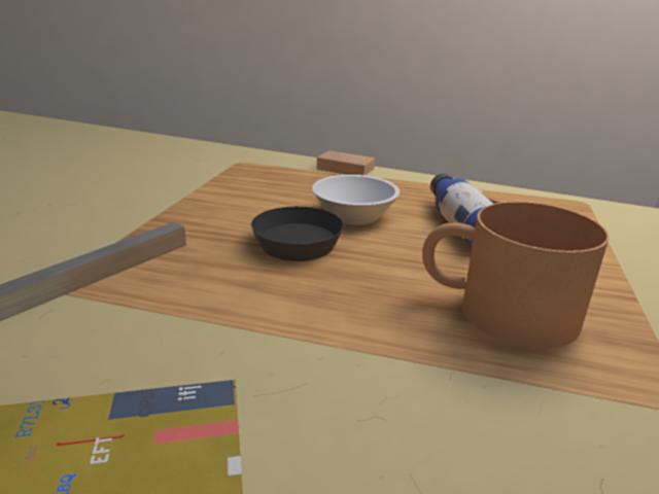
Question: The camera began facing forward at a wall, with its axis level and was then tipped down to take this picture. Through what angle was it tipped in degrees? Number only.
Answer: 26

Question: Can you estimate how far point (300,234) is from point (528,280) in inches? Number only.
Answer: 9.5

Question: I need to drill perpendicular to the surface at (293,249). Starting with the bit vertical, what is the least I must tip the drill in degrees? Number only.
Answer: 70

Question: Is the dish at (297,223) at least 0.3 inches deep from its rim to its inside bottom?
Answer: yes

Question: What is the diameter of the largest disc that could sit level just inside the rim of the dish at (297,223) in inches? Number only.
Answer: 3.5

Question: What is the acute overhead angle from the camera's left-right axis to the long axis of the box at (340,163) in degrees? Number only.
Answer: 25

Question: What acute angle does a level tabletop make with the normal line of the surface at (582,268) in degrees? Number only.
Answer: 0

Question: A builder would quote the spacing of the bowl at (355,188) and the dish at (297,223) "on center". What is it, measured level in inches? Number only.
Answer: 3.9

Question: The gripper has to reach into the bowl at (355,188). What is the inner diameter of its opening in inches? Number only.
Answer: 3.5

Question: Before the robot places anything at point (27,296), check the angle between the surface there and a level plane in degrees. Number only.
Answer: 90

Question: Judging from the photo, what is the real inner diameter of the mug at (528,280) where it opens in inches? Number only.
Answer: 3.5

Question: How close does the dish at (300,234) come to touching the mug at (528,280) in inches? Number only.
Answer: 3.8

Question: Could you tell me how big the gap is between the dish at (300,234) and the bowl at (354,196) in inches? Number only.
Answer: 0.3

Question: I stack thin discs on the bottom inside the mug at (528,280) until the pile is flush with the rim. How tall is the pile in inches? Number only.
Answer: 3.0

